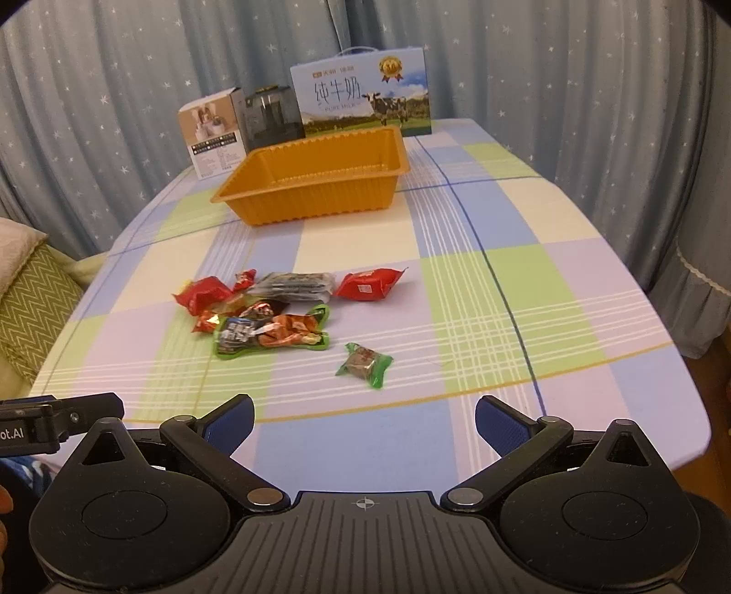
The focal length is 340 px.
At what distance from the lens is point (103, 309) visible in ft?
1.349

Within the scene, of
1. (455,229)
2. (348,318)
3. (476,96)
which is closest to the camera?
(348,318)

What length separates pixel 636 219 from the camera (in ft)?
2.975

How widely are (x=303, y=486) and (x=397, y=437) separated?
0.252 ft

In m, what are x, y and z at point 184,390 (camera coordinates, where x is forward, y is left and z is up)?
(0.291, 0.174, -0.071)

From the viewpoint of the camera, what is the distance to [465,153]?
56.1cm

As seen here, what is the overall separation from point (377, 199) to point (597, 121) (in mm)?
959

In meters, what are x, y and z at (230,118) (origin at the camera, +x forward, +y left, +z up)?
(0.609, 0.294, 0.429)

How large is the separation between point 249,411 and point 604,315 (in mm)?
318

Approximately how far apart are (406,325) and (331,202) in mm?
220

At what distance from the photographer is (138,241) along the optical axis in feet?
1.777

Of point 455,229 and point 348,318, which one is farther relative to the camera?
point 455,229

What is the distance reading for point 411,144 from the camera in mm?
628

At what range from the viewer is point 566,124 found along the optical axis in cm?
84.1

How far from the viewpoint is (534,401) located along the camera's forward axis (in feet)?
0.765

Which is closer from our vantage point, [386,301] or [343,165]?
[386,301]

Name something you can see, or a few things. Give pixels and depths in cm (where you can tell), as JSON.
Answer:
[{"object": "worktop", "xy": [503, 238], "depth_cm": 37.7}, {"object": "orange tray", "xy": [315, 201], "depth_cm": 43.4}, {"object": "green zigzag-patterned cushion", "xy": [32, 311]}]

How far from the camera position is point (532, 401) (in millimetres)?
233
